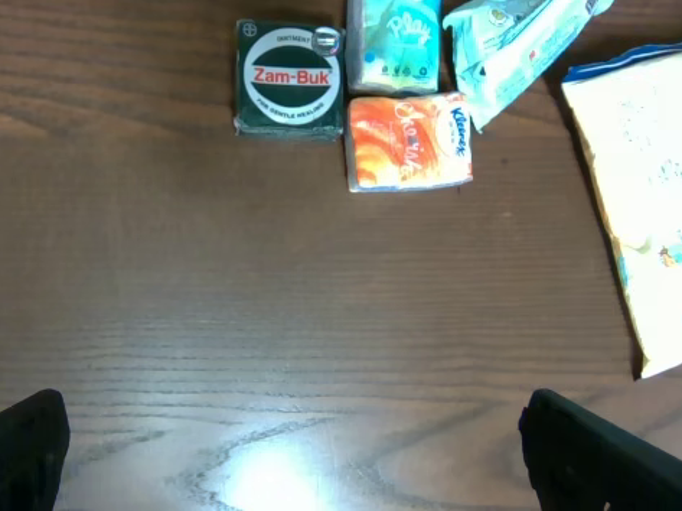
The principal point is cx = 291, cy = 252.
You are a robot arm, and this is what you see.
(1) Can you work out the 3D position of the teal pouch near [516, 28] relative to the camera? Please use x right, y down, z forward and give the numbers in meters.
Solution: (0.129, -0.128, 0.266)
